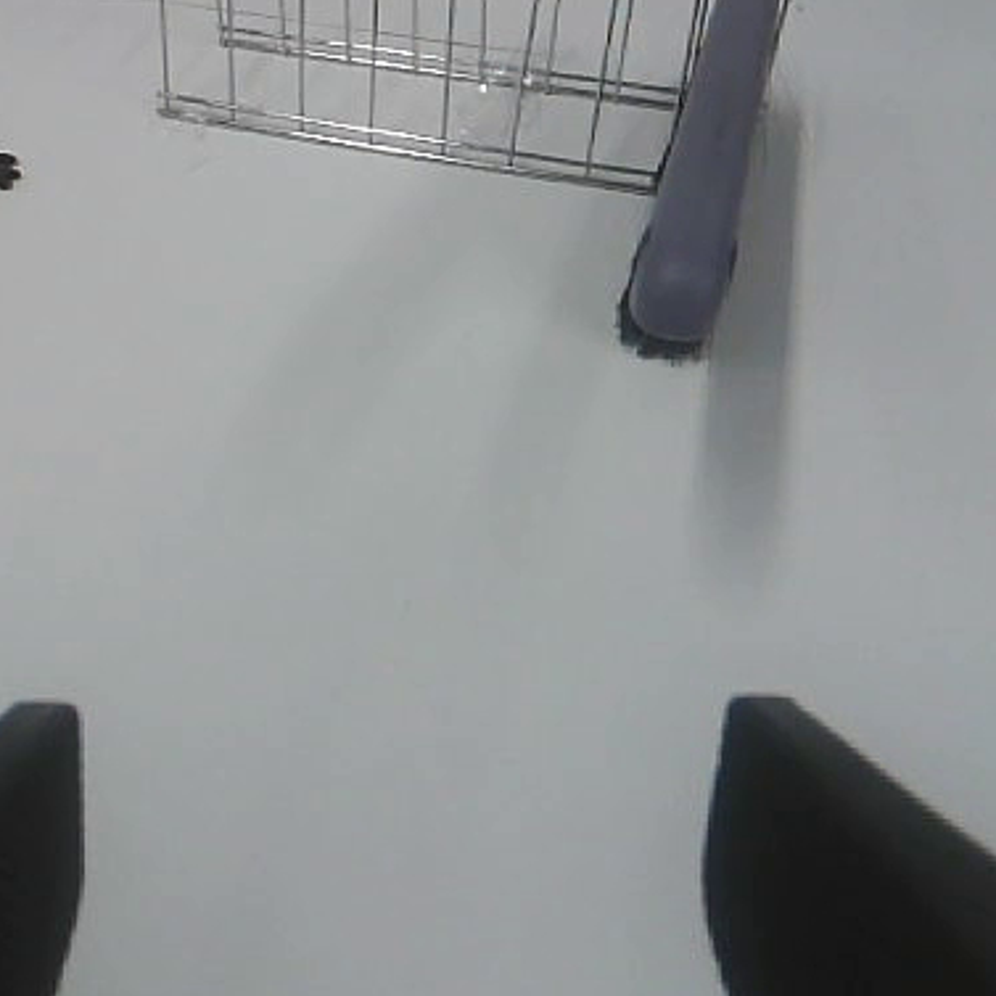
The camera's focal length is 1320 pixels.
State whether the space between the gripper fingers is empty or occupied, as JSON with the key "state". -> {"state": "empty"}
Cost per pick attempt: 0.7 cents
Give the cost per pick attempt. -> 0.7 cents
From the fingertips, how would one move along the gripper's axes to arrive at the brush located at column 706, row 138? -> Right: 126 millimetres, up: 3 millimetres and forward: 404 millimetres
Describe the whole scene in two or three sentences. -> A wire rack or basket and a greyish-purple object with dark bristle-like edges sit near the top of a plain pale surface. A small dark object is partly visible at the left edge. Two black gripper fingers reach in from the bottom corners, with nothing between them.
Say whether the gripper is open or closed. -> The gripper is open.
